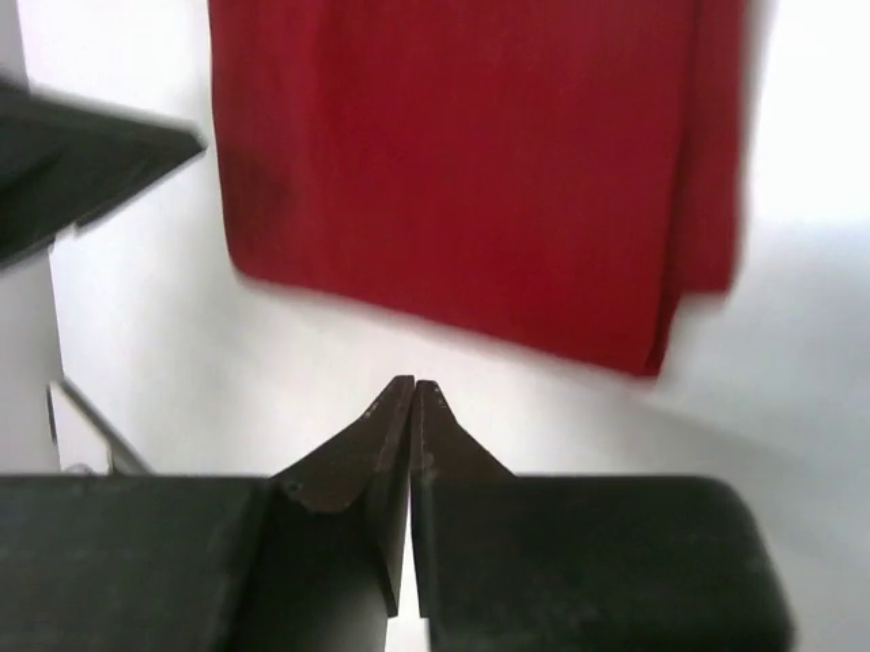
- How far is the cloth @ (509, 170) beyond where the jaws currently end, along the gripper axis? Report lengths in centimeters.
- 10.2 cm
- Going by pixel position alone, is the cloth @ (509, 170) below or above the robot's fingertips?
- Above
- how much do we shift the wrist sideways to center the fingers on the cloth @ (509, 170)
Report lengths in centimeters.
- Right: 3.5 cm
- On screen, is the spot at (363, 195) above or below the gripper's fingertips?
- Above
